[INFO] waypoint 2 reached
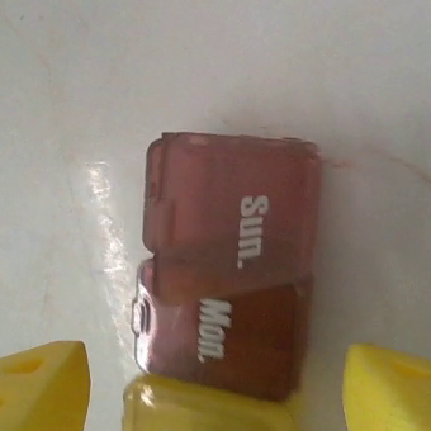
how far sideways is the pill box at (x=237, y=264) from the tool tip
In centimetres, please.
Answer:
right 0.5
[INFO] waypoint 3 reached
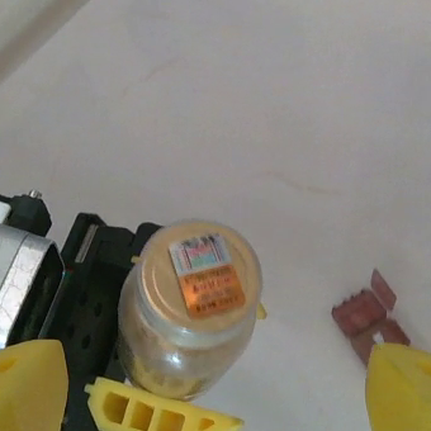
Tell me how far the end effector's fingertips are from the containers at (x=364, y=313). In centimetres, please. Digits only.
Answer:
34.0
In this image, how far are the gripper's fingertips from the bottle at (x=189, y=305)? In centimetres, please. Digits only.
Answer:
5.7
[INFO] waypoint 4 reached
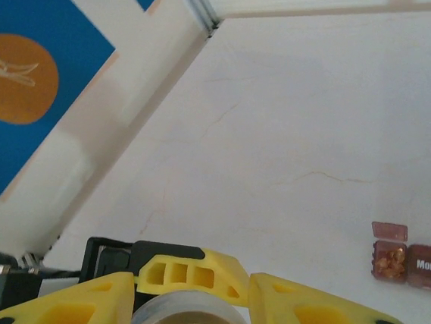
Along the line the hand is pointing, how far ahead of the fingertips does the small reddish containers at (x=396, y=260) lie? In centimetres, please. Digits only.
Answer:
15.4
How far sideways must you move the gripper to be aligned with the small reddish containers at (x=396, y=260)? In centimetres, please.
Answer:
right 20.0
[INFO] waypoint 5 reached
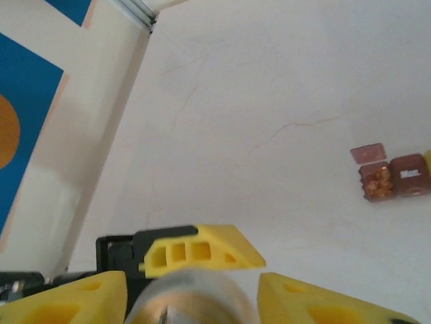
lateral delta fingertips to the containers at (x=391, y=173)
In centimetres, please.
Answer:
right 20.1
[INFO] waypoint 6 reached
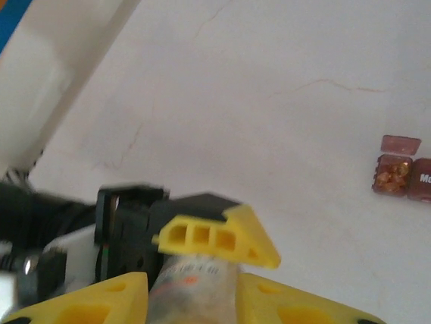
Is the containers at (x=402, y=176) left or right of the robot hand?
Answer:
right
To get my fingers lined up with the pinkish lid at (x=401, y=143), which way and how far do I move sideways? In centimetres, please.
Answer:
right 18.4
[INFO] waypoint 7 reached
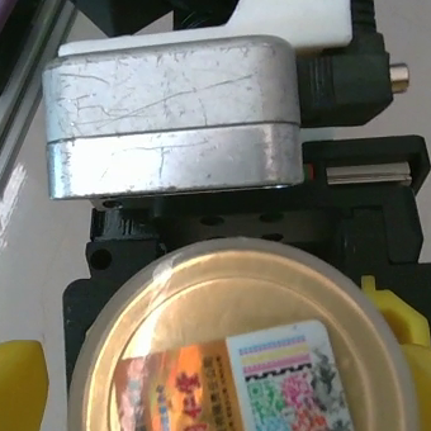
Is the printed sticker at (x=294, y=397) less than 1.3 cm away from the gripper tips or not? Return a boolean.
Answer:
false
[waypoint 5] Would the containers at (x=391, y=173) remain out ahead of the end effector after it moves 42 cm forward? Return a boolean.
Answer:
false
